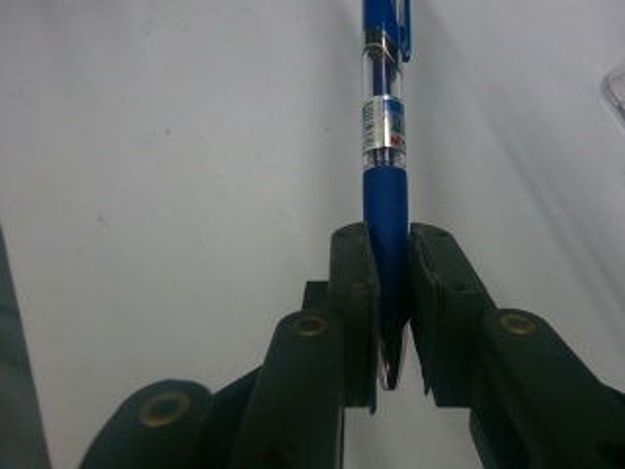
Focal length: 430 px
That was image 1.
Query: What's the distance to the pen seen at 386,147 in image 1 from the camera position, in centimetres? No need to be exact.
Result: 9 cm
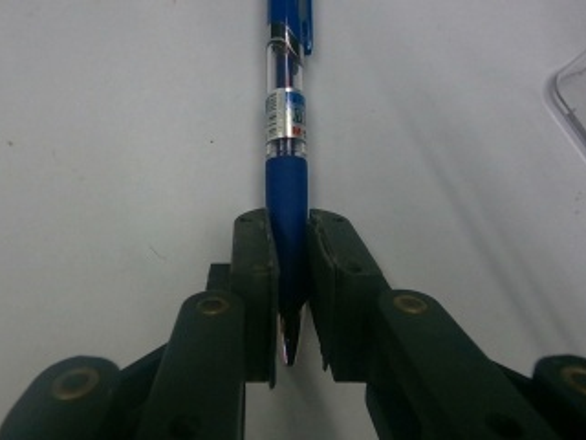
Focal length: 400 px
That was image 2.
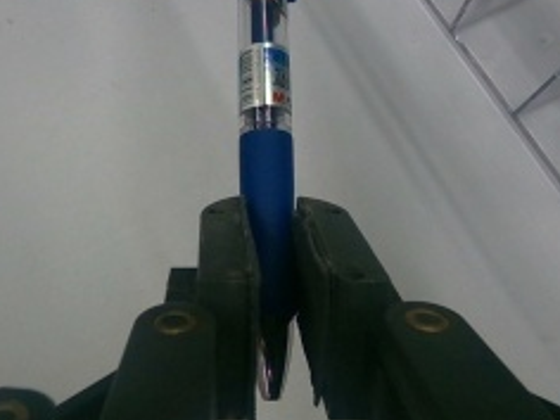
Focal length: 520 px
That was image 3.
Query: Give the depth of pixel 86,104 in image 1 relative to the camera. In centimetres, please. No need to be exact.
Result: 18 cm
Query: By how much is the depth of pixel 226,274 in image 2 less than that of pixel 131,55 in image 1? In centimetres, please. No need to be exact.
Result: 10 cm
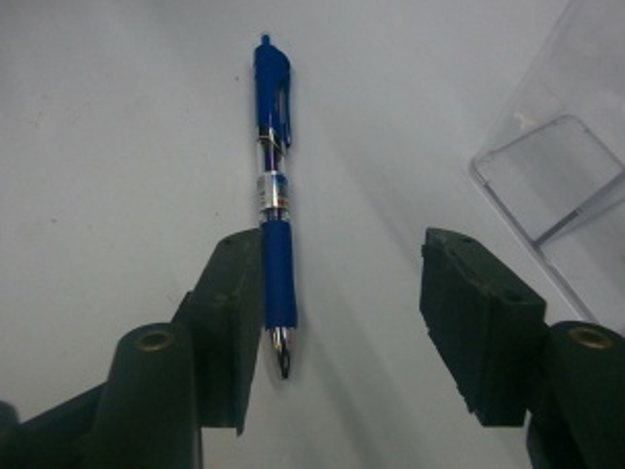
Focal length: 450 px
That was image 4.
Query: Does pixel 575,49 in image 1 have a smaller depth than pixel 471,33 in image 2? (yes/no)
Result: No
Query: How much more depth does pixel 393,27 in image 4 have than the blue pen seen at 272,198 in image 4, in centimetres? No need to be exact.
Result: 5 cm
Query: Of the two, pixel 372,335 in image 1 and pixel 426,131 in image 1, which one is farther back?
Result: Pixel 426,131 in image 1
